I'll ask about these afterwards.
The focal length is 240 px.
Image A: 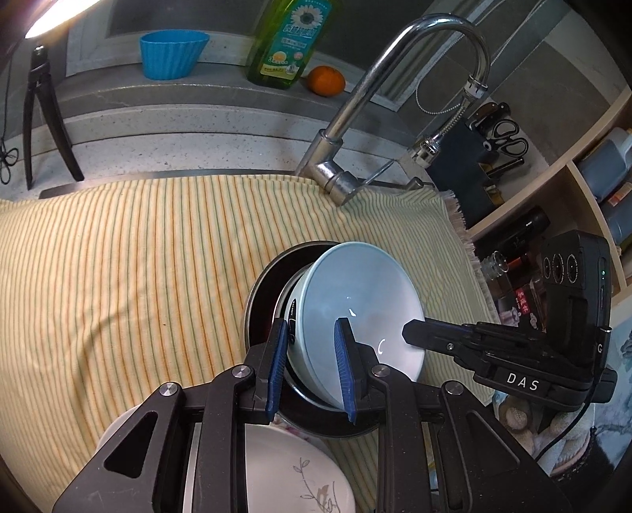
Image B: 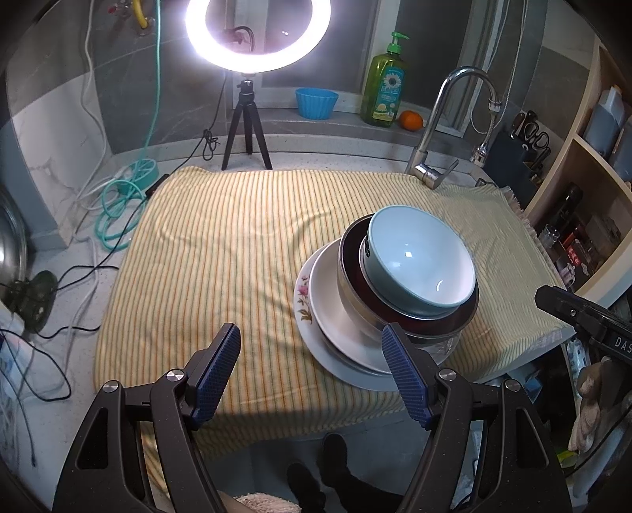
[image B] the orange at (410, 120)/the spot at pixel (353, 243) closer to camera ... The spot at pixel (353, 243)
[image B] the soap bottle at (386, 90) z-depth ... 48.3 cm
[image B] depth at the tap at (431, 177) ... 46.6 cm
